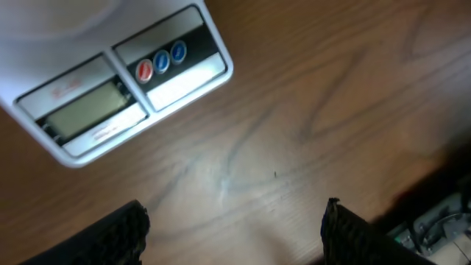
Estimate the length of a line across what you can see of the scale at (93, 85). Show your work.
True size ≈ 15.3 cm
Edges: (13, 117), (212, 21)
Size in the image = √((212 − 13)² + (117 − 21)²) = 221 px
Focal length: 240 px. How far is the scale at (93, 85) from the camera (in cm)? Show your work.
Depth = focal length × true size / size in the image = 240 × 15.3 / 221 = 16.6 cm
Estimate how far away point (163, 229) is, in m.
0.230
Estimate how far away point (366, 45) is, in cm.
23.5
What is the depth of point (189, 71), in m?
0.185
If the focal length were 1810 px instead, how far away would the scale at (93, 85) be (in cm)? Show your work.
Depth = focal length × true size / size in the image = 1810 × 15.3 / 221 = 125.3 cm
